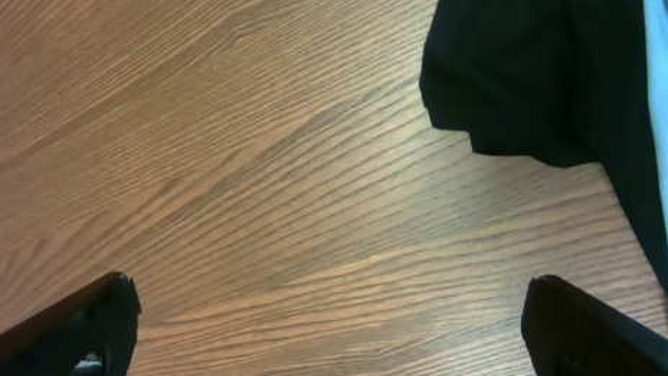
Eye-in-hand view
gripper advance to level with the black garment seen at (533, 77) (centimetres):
21.0
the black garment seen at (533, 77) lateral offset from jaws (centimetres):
right: 12.7
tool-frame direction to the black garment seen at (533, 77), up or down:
down
